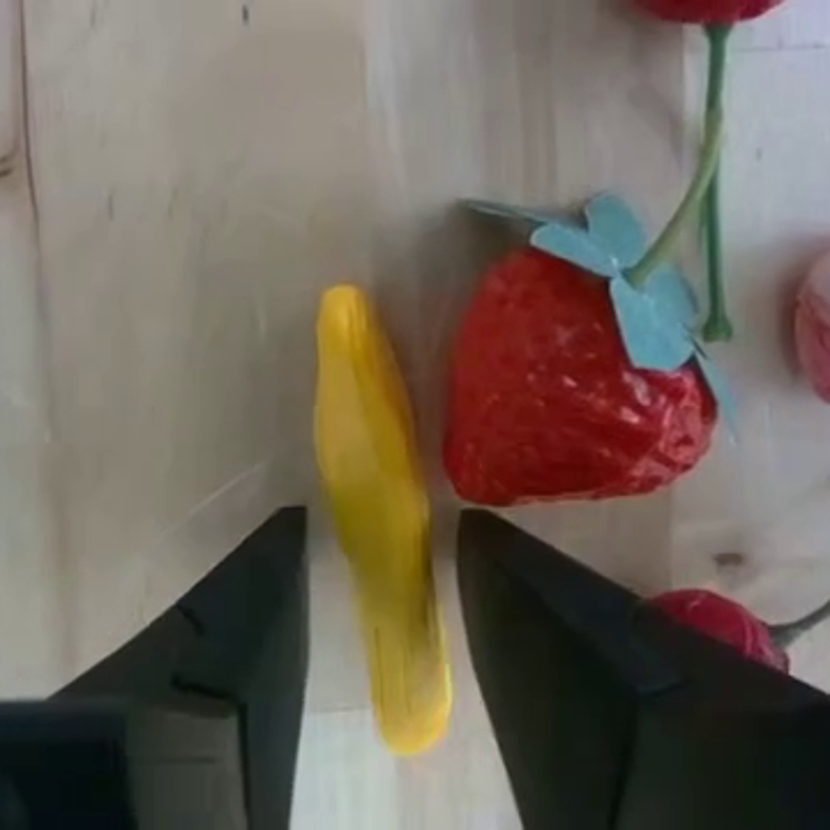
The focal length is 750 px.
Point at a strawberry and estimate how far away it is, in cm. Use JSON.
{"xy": [561, 379], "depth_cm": 7.9}
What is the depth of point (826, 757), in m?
0.04
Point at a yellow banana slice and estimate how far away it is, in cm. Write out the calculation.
Pixel: (376, 542)
Endpoints: (333, 288), (427, 748)
Size in pixels = √((427 - 333)² + (748 - 288)²) = 470 px
Actual size ≈ 6.7 cm
Depth = focal length · actual size / size in pixels = 750 · 6.7 / 470 = 10.7 cm
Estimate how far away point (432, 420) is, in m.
0.11
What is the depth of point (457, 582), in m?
0.11
